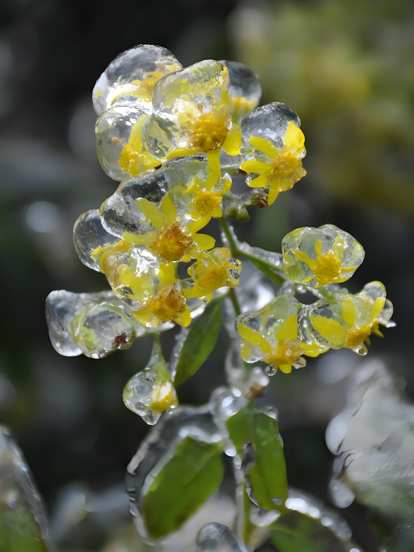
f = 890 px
The true width of the flower cluster at <177, 213> is 76 millimetres.
The frozen leaf at <181, 486> appears at a camera distance of 230 millimetres.
The real width of the frozen leaf at <181, 486> is roughly 14 millimetres.
In reality, the ice-encased flower at <193, 114> is 19 millimetres wide.
Judging from the image, the yellow flower at <169, 233> is about 18 millimetres long.
